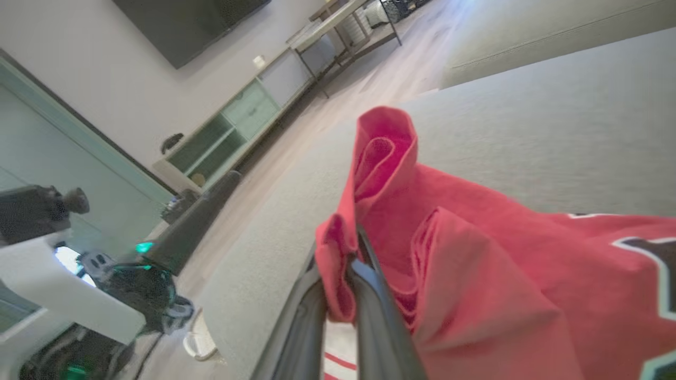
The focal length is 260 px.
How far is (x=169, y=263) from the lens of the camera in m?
0.232

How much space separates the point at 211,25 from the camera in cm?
211.8

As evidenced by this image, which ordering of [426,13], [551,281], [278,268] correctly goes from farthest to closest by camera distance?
[426,13] → [278,268] → [551,281]

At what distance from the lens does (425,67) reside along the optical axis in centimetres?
151.7

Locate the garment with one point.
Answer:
[475, 237]

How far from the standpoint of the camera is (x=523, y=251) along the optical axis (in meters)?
0.133

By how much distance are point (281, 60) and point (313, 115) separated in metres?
0.626

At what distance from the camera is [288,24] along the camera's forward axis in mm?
2562

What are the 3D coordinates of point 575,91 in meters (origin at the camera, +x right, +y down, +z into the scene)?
(0.222, -0.112, 0.234)

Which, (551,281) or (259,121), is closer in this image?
(551,281)

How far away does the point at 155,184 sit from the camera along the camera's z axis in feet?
7.533

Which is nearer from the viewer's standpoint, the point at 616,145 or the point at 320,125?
the point at 616,145

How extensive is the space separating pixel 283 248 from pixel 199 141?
232.9cm

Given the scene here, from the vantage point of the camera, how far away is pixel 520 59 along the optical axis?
0.443m

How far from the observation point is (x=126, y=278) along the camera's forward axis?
0.220 meters

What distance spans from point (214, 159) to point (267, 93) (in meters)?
0.768

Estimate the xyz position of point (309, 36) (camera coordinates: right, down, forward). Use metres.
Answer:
(-0.227, -1.383, 2.037)

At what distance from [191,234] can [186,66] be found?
99.97 inches
